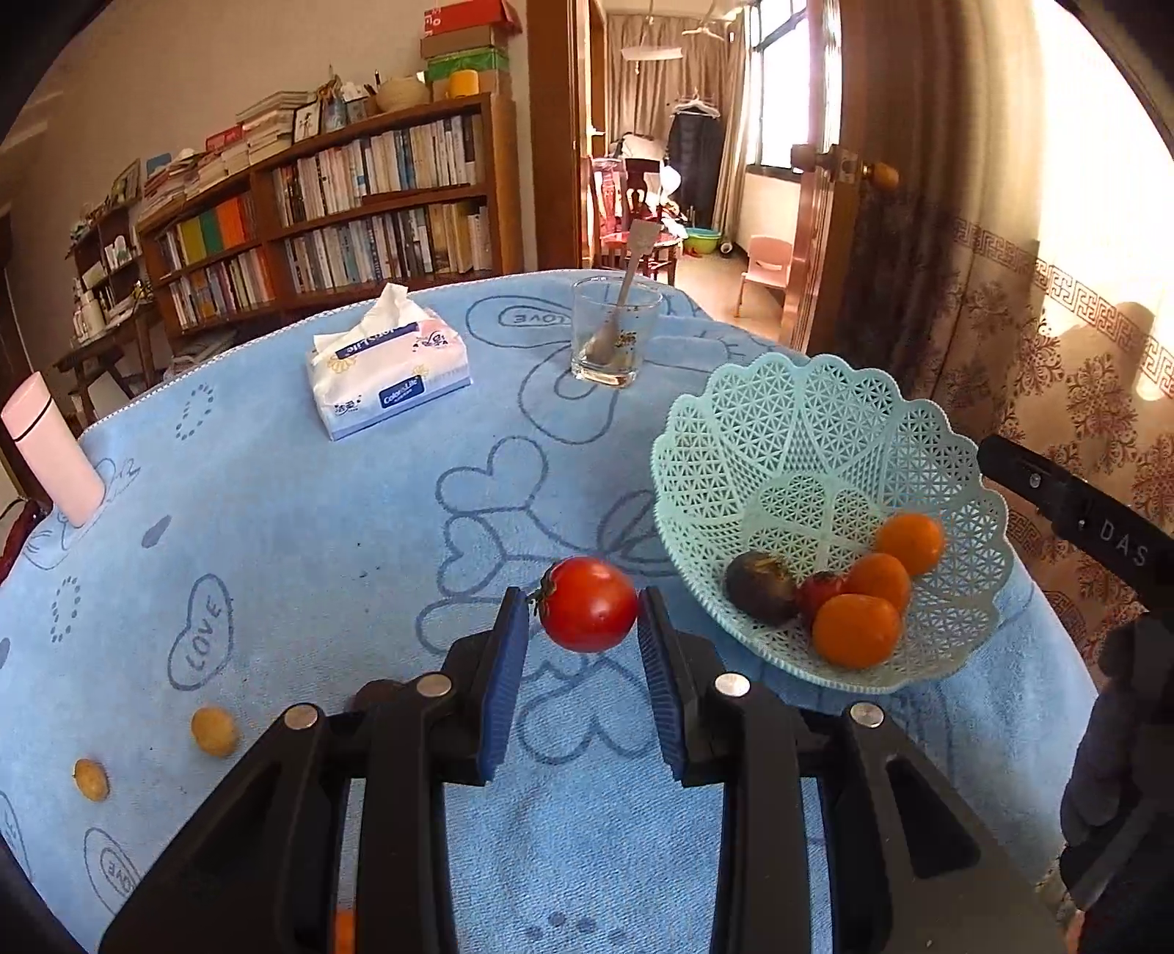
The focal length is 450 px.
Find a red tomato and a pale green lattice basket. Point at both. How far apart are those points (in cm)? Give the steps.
Red tomato: pixel (587, 603), depth ~ 11.0 cm
Pale green lattice basket: pixel (808, 410), depth ~ 27.3 cm
Gap across the image ~ 16.9 cm
Depth gap = 27.3 - 11.0 = 16.3 cm
Total distance = sqrt(gap across the image**2 + depth gap**2) = sqrt(16.9**2 + 16.3**2) = 23.5 cm
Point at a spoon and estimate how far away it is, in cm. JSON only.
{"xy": [610, 334], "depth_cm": 33.3}
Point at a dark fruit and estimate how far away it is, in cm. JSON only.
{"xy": [761, 588], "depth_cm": 19.2}
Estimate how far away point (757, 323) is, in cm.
249.0
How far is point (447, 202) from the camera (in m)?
1.023
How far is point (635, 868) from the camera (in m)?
0.128
